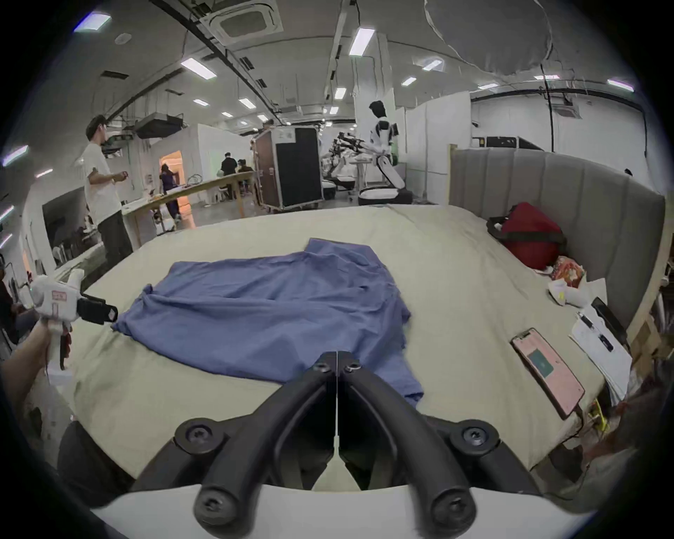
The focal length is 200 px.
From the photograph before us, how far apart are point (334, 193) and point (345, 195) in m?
0.43

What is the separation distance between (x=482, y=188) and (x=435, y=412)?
927mm

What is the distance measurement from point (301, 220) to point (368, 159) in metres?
3.14

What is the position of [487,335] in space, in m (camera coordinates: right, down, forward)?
(0.237, 0.103, 0.245)

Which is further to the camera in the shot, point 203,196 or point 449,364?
point 203,196

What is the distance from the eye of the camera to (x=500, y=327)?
0.25 metres

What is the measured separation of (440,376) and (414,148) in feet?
12.49

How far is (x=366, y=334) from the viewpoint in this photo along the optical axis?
9.97 inches

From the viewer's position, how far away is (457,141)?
1944 millimetres

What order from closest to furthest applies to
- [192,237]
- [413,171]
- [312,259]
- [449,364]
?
1. [449,364]
2. [312,259]
3. [192,237]
4. [413,171]

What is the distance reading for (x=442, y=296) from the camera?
339 millimetres

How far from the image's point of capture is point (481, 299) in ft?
1.04

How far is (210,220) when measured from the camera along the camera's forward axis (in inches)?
140.98

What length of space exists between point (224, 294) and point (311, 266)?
20.0 cm

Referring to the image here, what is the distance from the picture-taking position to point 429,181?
2811 millimetres

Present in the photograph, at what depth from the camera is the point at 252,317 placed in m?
0.30

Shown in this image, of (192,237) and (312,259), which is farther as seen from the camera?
(192,237)

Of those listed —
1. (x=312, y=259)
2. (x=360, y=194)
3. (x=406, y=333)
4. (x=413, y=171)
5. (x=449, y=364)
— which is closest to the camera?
(x=449, y=364)

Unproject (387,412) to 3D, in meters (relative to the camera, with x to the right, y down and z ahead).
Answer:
(0.021, 0.059, 0.067)

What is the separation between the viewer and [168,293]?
0.38 meters

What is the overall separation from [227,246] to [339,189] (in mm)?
4292

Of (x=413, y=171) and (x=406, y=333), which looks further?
(x=413, y=171)

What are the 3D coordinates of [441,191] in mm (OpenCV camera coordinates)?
(1568, -1182, 2571)
